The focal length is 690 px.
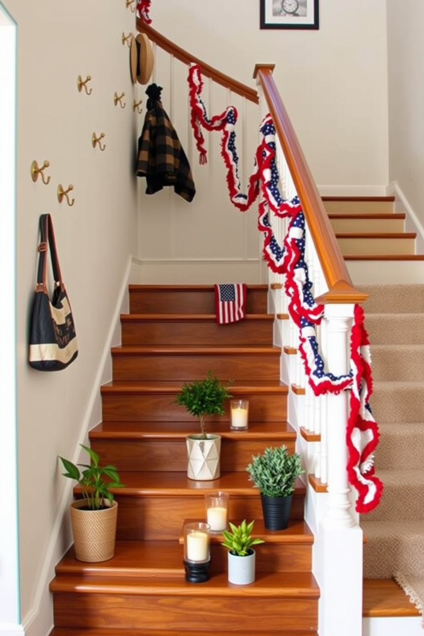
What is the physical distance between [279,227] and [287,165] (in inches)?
15.0

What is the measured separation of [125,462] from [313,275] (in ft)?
3.67

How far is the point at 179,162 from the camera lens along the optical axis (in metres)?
4.20

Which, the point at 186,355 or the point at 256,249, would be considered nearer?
the point at 186,355

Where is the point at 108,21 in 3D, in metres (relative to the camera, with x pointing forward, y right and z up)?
(3.30, -0.49, 1.41)

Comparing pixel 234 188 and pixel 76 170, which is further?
pixel 234 188

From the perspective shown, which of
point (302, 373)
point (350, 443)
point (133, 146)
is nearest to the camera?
point (350, 443)

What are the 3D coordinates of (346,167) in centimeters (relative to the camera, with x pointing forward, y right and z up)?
(507, 99, 110)

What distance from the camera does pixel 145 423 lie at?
309 centimetres

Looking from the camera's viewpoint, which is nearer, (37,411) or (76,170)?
(37,411)

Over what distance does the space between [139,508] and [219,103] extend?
316 centimetres

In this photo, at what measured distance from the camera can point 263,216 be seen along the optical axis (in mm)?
3463

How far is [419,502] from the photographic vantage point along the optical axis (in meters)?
2.62

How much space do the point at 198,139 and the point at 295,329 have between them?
1889 mm

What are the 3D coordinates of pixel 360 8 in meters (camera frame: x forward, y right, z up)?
(5.05, 1.09, 2.26)

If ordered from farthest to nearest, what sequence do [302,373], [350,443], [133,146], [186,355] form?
[133,146] > [186,355] > [302,373] > [350,443]

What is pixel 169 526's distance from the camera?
8.57ft

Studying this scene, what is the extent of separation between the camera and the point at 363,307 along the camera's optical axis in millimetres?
3629

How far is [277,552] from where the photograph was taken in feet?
8.02

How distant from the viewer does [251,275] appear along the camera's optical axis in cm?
465

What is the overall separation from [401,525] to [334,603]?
50cm

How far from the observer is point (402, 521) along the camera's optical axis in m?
2.60

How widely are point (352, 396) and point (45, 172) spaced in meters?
1.26
